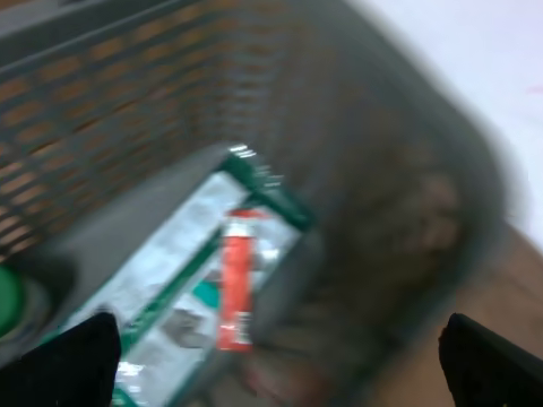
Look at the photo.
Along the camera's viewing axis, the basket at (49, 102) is 26.3 centimetres out.
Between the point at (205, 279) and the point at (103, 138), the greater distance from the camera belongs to the point at (205, 279).
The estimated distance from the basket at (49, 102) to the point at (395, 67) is 25.1 centimetres.
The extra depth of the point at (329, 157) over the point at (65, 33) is 14.6 centimetres.
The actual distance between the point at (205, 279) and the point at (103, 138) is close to 18.0 centimetres.
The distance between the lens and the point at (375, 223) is 35.8 centimetres.
